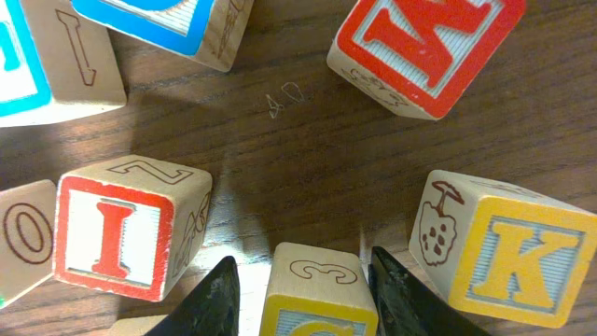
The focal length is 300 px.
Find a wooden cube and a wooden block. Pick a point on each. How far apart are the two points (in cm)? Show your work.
Wooden cube: at (61, 82), depth ≈ 7.3 cm
Wooden block: at (318, 297), depth ≈ 7.7 cm
Gap in the image plane ≈ 8.3 cm
Depth gap = 7.7 - 7.3 = 0.4 cm
Distance = √(gap in the image plane² + depth gap²) = √(8.3² + 0.4²) = 8.3 cm
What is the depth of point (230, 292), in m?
0.09
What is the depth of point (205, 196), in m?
0.10
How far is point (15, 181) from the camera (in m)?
0.10
